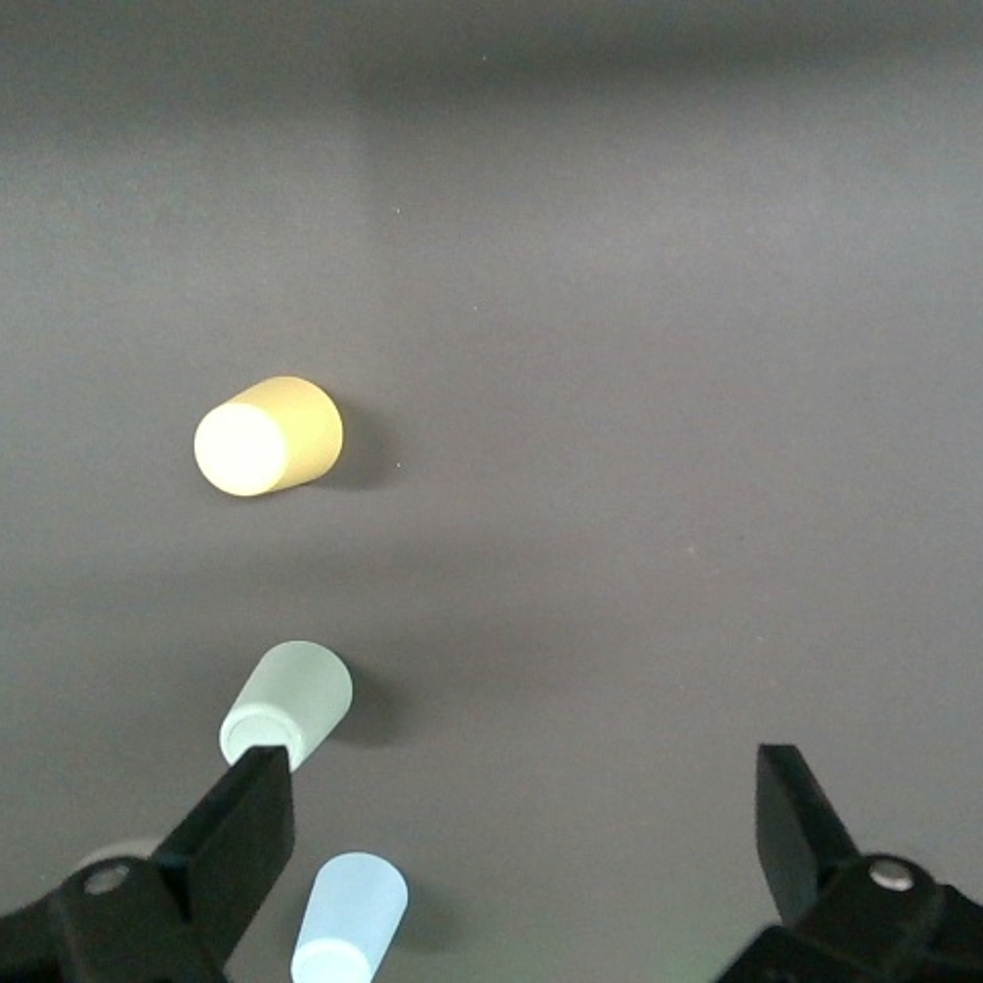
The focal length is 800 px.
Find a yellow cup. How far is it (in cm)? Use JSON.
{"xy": [275, 439], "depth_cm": 47.3}
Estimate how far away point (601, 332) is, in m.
0.540
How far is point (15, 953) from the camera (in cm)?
10.0
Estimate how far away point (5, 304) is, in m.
0.537
